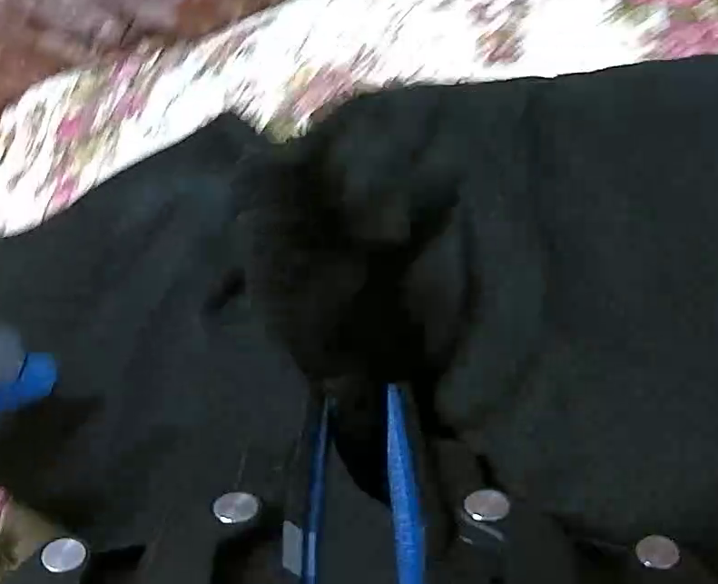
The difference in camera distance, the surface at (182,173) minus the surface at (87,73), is -328 millimetres.
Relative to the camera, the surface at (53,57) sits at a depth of 619 millimetres.
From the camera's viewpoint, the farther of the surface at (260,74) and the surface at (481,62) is the surface at (260,74).
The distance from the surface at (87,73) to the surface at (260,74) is 372 millimetres.
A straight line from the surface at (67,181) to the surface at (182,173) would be 271 millimetres long.
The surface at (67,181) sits 500 millimetres from the camera.
